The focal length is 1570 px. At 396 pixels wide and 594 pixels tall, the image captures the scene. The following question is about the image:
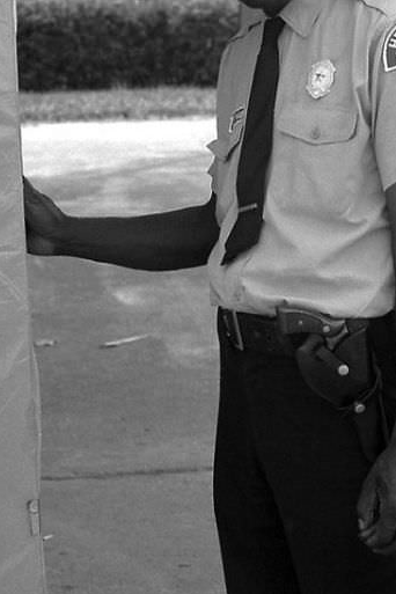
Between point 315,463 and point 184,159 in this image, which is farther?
point 184,159

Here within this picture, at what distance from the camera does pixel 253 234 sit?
7.54 feet

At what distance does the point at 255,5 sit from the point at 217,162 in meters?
0.30

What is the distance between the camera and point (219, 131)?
2.51 meters

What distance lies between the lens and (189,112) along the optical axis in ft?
49.6

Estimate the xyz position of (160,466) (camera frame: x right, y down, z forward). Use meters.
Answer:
(-0.11, 0.51, 4.76)

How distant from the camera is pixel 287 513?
236cm

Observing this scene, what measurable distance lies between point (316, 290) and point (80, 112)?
13.0m

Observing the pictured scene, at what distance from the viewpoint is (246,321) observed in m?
2.33

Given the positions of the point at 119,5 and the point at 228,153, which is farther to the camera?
the point at 119,5

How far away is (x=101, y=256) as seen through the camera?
266 centimetres

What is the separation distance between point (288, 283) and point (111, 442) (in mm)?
2807

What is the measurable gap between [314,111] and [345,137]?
2.7 inches

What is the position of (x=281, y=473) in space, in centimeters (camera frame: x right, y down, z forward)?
(12, 26, 234)

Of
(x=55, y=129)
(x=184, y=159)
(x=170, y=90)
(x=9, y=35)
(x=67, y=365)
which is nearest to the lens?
(x=9, y=35)

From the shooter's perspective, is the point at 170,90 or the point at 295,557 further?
the point at 170,90

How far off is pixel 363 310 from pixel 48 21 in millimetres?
15953

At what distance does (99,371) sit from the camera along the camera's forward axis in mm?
5848

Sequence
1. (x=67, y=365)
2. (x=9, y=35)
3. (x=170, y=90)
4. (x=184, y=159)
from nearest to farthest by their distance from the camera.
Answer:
(x=9, y=35), (x=67, y=365), (x=184, y=159), (x=170, y=90)

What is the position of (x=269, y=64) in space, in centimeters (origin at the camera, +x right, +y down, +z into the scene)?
(11, -35, 234)

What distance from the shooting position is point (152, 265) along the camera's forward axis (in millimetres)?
2685

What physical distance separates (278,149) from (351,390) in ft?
1.20

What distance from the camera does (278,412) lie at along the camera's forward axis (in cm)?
232
